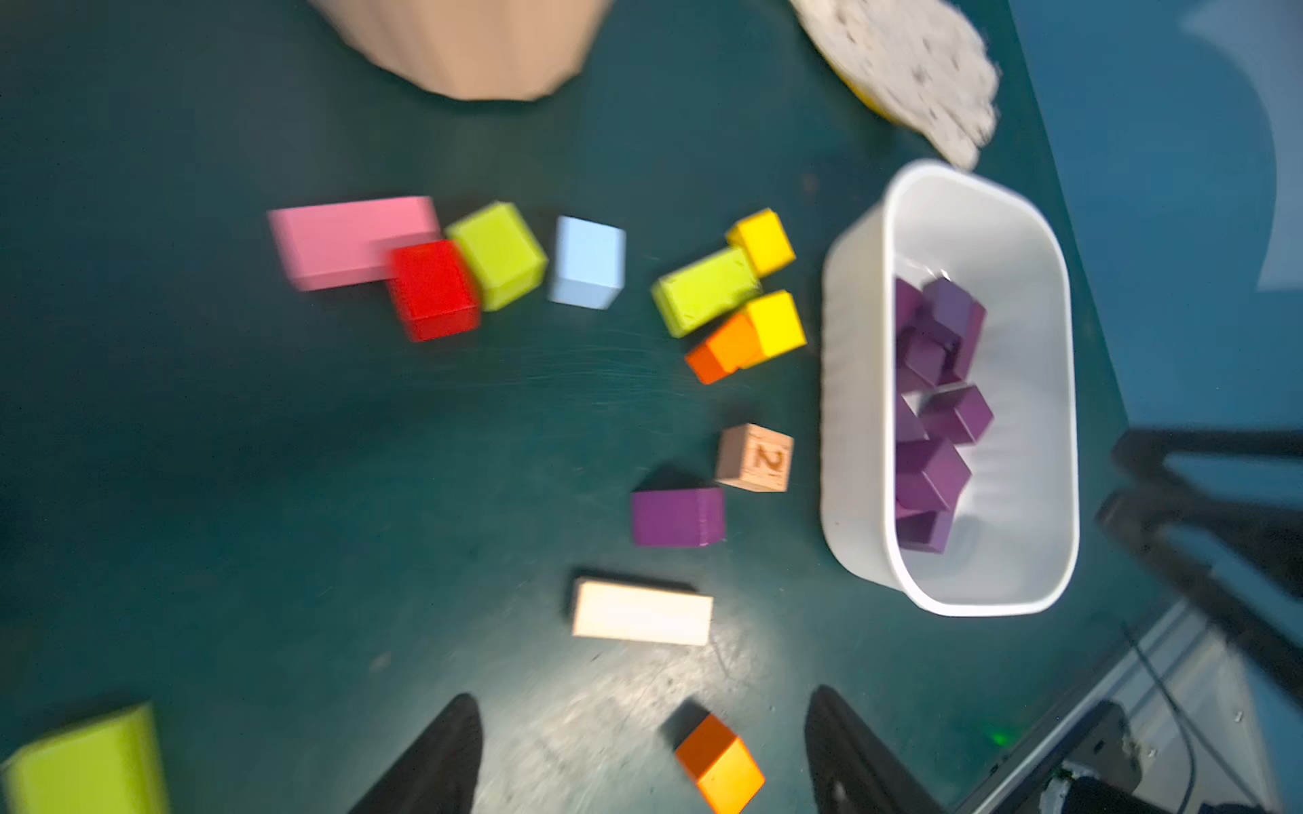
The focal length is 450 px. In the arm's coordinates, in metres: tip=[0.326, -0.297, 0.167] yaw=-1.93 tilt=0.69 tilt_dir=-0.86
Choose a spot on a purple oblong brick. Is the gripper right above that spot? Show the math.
Purple oblong brick: pixel (934, 473)
Going straight down, the gripper lands at: (536, 585)
Offset right in the image: about 0.219 m
Offset up in the image: about 0.054 m
Image right, in the arm's axes = (cos(yaw), sin(yaw)) = (cos(-1.93), sin(-1.93)) = (-0.352, -0.936)
Image up, in the arm's axes = (-sin(yaw), cos(yaw)) = (0.936, -0.352)
Move = offset right * image right + offset up * image up = 0.219 * (-0.352, -0.936) + 0.054 * (0.936, -0.352) = (-0.027, -0.224) m
Goal = tip + move = (0.326, -0.297) + (-0.027, -0.224) = (0.299, -0.521) m
Length of the move = sqrt((-0.027)^2 + (-0.224)^2) = 0.226 m
Lined up (within 0.02 m)? 0.226 >= 0.02, so no
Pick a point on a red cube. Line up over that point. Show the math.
Red cube: pixel (436, 300)
Going straight down, the gripper lands at: (536, 585)
Offset right in the image: about -0.050 m
Offset up in the image: about 0.120 m
Image right, in the arm's axes = (cos(yaw), sin(yaw)) = (cos(-1.93), sin(-1.93)) = (-0.352, -0.936)
Image up, in the arm's axes = (-sin(yaw), cos(yaw)) = (0.936, -0.352)
Move = offset right * image right + offset up * image up = -0.050 * (-0.352, -0.936) + 0.120 * (0.936, -0.352) = (0.130, 0.005) m
Goal = tip + move = (0.326, -0.297) + (0.130, 0.005) = (0.456, -0.292) m
Length of the move = sqrt(0.130^2 + 0.005^2) = 0.130 m
Lined up before the move (within 0.02 m)? 0.130 >= 0.02, so no
